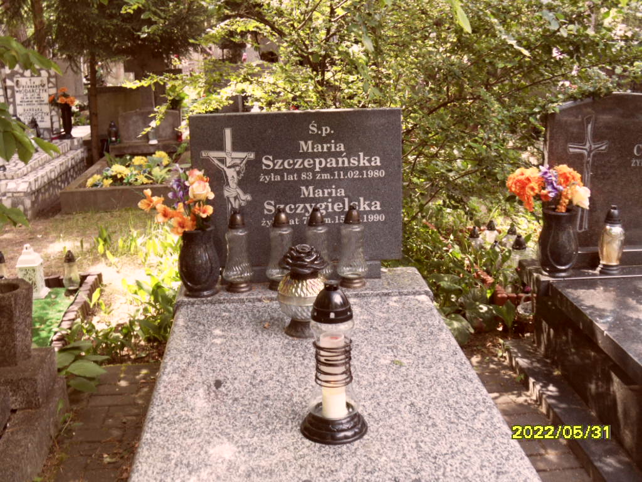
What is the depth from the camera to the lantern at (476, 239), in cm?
526.8
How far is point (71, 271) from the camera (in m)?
4.41
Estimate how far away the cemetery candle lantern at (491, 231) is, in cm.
546.9
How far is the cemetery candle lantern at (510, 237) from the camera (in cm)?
531.7
